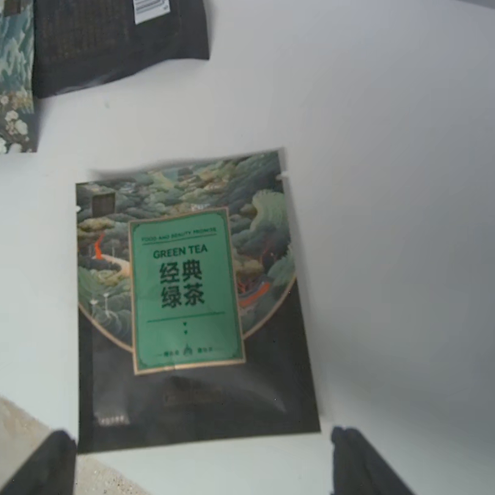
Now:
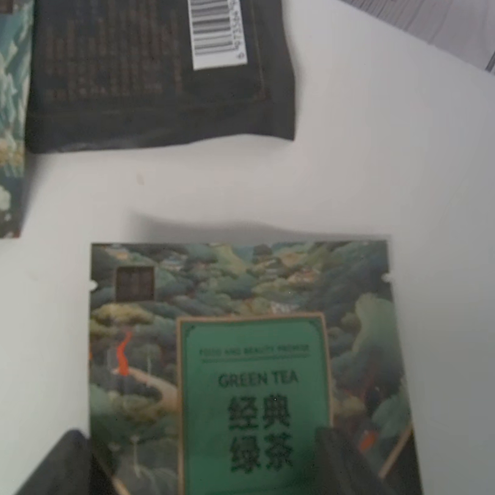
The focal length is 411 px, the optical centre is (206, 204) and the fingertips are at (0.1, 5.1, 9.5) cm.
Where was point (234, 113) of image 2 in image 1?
[163, 48]
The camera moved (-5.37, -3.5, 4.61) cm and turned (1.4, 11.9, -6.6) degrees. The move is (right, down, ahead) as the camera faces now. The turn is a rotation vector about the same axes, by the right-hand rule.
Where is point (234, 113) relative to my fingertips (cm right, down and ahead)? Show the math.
Match in image 1: (163, 48)
Lens distortion: small
Corrected for the turn = (163, 48) rotated by (-1.4, -11.9, 6.6) degrees = (93, 44)
Shift in x = 93 − 234 = -141 px
Pixels from centre = 93 − 206 = -113 px
Depth = (focal length × move right − pixels from centre × move ahead) / shift = (411 × (-5.37) − (-113) × 4.61) / (-141) = (-2207.07 − (-520.93)) / (-141) = -1686.14 / (-141) = 12.0 cm
Right of the camera ≈ 0.8 cm
Down from the camera ≈ -2.5 cm
From the fingertips = (right, down, depth) − fingertips = (0.8, -2.5, 12.0) − (0.1, 5.1, 9.5) = (0.7, -7.6, 2.5) cm
Between the fingers? no
